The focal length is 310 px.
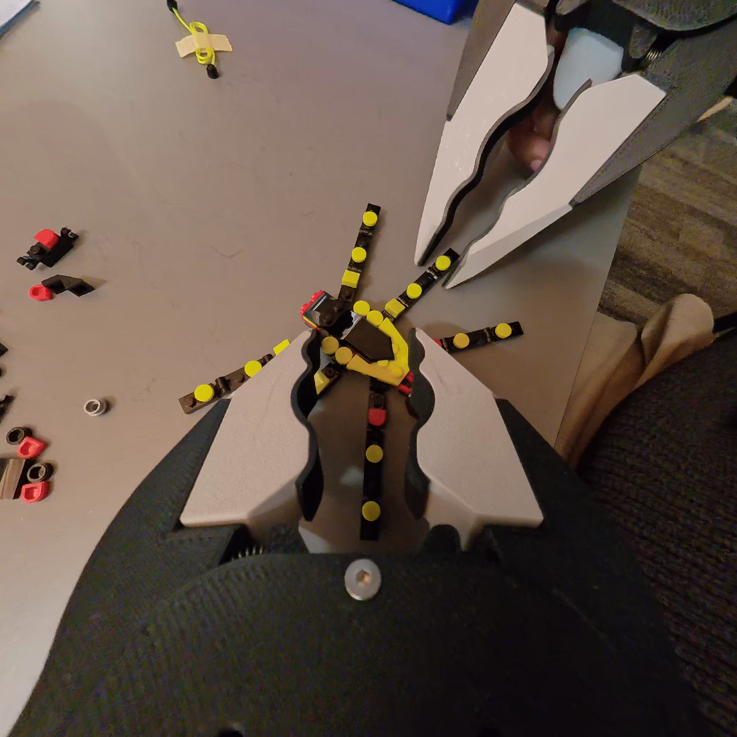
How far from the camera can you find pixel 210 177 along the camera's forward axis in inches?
7.25

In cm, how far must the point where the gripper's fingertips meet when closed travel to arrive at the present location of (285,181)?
11.8

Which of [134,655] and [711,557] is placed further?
[711,557]

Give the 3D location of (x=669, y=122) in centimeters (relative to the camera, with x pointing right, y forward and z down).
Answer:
(10.8, 11.1, -8.8)

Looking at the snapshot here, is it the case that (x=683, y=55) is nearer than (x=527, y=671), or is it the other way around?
(x=527, y=671)

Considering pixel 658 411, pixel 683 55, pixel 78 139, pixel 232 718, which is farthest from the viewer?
pixel 78 139

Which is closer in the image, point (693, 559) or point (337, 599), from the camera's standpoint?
point (337, 599)

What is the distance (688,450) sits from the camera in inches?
5.62

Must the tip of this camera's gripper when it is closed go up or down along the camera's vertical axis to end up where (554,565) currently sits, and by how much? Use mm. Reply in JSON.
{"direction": "down", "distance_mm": 50}

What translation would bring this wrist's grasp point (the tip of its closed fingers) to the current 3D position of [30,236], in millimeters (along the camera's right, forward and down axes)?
(-178, 10, -55)

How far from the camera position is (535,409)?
164mm

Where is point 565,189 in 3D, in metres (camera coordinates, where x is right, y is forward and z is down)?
(0.083, 0.130, -0.076)

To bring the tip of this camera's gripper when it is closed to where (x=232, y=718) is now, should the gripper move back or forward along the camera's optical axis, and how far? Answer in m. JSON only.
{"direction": "back", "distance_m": 0.115}

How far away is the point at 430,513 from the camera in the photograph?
0.074 meters

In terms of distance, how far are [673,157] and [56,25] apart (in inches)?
74.96

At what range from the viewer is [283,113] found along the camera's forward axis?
203 millimetres

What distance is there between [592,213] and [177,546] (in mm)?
272

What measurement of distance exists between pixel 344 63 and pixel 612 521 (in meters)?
0.322

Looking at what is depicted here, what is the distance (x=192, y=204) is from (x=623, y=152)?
0.208 meters

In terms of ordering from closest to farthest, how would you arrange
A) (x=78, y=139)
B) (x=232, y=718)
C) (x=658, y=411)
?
(x=232, y=718), (x=658, y=411), (x=78, y=139)

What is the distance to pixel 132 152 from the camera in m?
0.183

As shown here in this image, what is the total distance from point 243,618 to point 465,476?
50 millimetres

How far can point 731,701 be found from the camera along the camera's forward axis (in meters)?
0.097

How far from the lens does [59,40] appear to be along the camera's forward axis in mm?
201

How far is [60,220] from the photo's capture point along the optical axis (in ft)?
0.548

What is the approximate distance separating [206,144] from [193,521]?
221 mm

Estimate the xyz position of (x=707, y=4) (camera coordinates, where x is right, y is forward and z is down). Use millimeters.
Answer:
(106, 97, -114)
